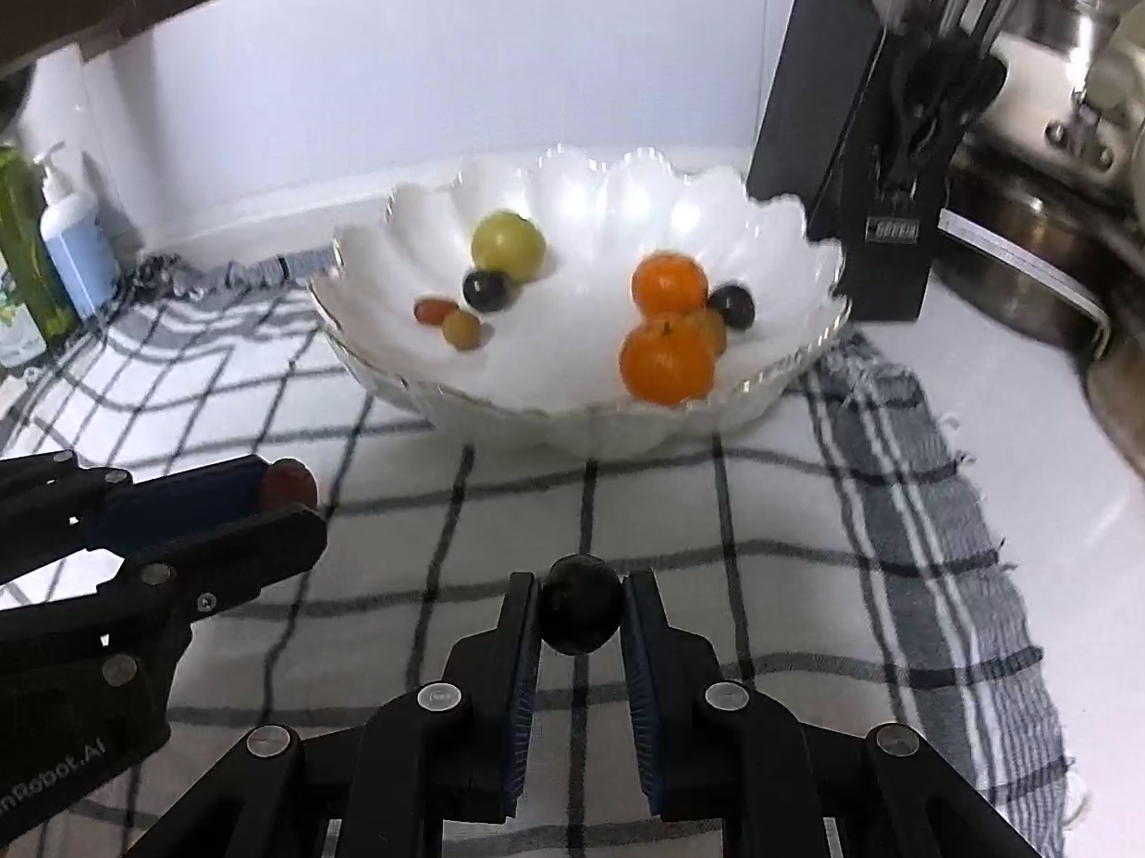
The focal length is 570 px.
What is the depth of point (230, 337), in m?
0.358
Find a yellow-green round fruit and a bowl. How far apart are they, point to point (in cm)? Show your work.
Yellow-green round fruit: at (507, 242), depth ≈ 33.7 cm
Bowl: at (543, 380), depth ≈ 29.9 cm
Gap across the image ≈ 9.3 cm
Depth gap = 33.7 - 29.9 = 3.8 cm
Distance = √(gap across the image² + depth gap²) = √(9.3² + 3.8²) = 10.0 cm
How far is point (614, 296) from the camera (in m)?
0.353
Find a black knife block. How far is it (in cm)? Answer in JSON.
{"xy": [826, 134], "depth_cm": 27.7}
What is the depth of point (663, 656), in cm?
9.1
